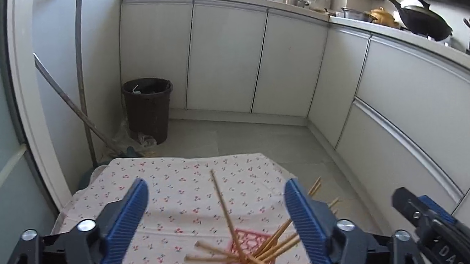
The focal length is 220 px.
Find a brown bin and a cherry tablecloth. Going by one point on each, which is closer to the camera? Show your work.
Brown bin: pixel (147, 109), depth ≈ 98.7 cm
Cherry tablecloth: pixel (160, 199), depth ≈ 48.2 cm
Compare the depths: 48.2 < 98.7
Closer to the camera: cherry tablecloth
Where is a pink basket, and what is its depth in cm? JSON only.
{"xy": [246, 263], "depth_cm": 28.3}
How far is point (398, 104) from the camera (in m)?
0.642
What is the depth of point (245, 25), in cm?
109.4
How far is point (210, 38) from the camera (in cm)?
111.9
